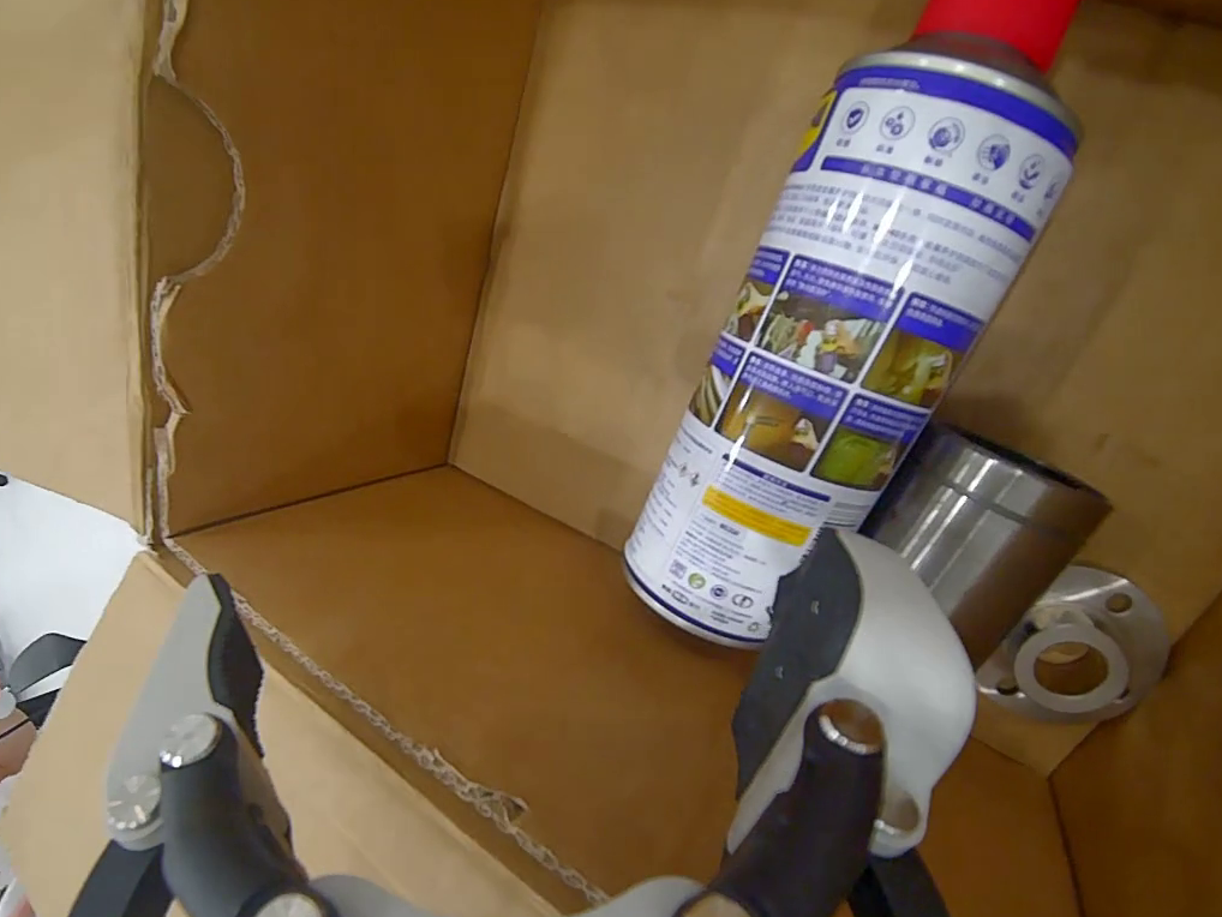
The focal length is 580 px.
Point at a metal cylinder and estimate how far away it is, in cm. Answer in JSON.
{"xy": [983, 521], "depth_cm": 14.5}
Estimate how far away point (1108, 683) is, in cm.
15.8
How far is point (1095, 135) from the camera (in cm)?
13.9
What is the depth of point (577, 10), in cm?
20.4
